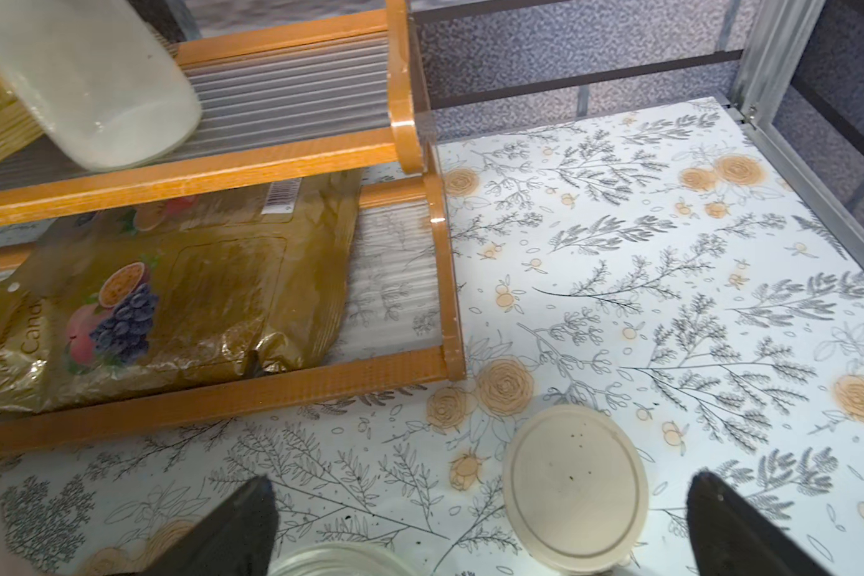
The depth of the cream lid at x=577, y=491 is 23.0 cm.
Aligning the TCP with the cream lid at x=577, y=491 requires a shift to the right.
